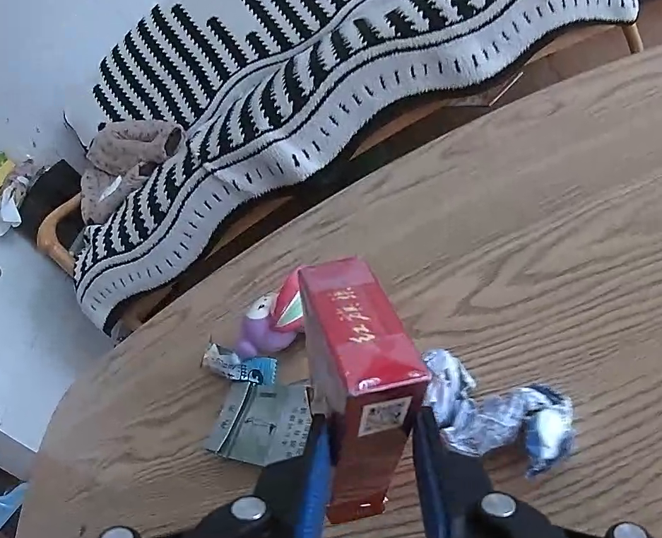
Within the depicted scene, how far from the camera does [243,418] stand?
0.277 m

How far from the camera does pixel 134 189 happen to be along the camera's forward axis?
112.5 centimetres

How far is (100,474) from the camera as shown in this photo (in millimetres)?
381

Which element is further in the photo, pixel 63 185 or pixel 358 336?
pixel 63 185

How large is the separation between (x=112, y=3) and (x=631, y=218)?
5.587 ft

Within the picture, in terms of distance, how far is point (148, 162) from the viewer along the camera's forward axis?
1165 mm

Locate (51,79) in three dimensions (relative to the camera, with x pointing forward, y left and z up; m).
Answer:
(1.360, 1.132, 0.791)

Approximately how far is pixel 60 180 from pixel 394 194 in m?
1.675

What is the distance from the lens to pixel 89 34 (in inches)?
50.16

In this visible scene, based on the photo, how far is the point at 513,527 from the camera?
63 mm

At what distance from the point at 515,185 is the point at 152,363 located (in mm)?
407

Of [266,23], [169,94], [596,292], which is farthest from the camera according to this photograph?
[169,94]

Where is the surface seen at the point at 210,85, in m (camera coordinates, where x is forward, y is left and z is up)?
(1.285, 0.398, 0.598)

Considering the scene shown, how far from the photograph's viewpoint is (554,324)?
0.651 feet

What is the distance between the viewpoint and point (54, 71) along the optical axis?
1.343 metres

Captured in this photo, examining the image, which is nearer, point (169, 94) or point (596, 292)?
point (596, 292)

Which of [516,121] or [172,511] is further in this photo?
[516,121]

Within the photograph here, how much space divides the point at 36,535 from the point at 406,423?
603 mm

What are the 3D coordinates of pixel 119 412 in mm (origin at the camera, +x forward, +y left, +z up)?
(435, 246, -155)

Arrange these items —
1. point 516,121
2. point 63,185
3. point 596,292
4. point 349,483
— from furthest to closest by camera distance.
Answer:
point 63,185, point 516,121, point 596,292, point 349,483

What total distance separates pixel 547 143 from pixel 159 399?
1.364 ft

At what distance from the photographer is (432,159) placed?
0.373 m

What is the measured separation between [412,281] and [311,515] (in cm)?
21.9
